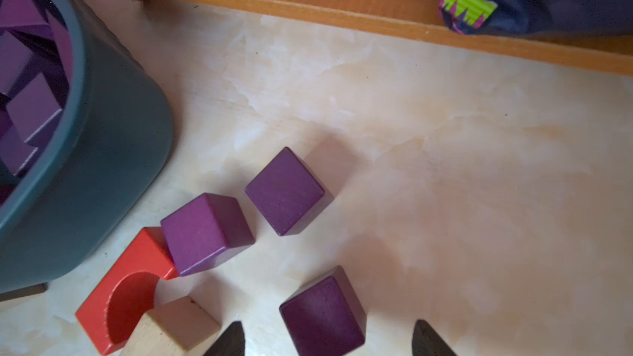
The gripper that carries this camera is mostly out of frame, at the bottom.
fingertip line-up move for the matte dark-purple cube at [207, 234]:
2 inches to the left; 1 inch up
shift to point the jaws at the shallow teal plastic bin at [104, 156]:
4 inches to the left; 2 inches up
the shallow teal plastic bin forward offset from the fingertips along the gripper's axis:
2 inches
